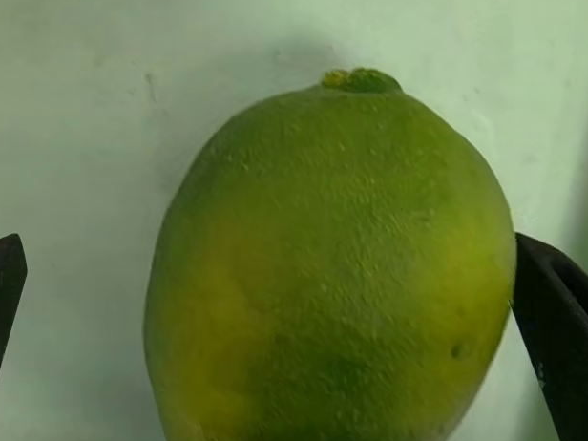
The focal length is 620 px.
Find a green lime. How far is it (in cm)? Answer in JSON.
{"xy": [325, 305], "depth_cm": 8.7}
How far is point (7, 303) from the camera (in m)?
0.111
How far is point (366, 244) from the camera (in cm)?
8.7
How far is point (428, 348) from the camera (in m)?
0.089
